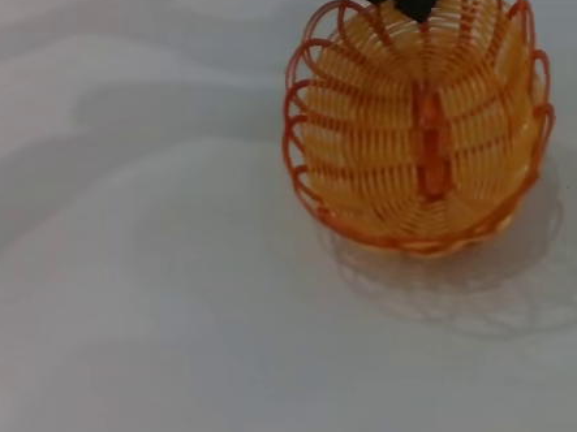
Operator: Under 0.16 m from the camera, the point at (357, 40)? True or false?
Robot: false
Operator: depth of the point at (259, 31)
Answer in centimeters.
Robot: 56.3
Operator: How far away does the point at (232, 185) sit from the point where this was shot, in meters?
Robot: 0.412
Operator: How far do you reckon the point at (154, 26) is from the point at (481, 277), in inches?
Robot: 13.9
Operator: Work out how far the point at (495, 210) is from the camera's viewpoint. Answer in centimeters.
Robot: 33.7
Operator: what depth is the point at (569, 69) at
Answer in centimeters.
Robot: 47.4
